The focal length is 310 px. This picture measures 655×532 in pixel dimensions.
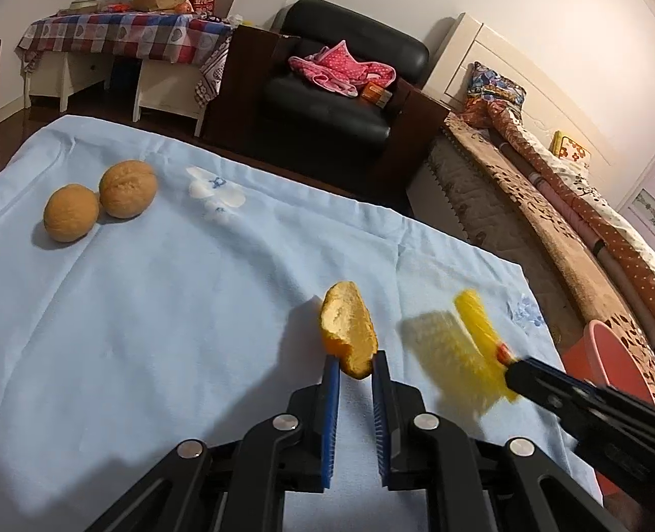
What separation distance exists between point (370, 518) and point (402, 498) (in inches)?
0.77

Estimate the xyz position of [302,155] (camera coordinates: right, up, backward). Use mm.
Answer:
(-106, 455, -1228)

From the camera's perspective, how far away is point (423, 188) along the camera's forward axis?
3.919 feet

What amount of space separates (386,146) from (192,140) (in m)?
0.830

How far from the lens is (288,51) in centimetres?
112.6

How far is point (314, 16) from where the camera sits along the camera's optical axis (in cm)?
123.4

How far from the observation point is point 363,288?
7.94 inches

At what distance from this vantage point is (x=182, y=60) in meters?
0.970

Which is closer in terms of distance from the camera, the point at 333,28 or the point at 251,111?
the point at 251,111

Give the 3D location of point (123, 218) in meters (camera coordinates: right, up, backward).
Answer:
(-0.127, 0.031, -0.163)

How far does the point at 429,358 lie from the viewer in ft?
0.598

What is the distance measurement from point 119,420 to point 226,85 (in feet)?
4.120

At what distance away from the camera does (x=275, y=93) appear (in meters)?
1.060

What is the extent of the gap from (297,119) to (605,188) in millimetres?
2530

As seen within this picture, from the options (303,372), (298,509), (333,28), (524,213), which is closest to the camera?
(298,509)

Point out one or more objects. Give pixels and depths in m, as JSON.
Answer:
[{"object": "orange peel", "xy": [348, 329], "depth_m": 0.144}, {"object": "blue cloth", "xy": [151, 334], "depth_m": 0.127}]

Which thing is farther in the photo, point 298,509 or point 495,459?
point 298,509

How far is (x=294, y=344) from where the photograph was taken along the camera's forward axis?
155 mm
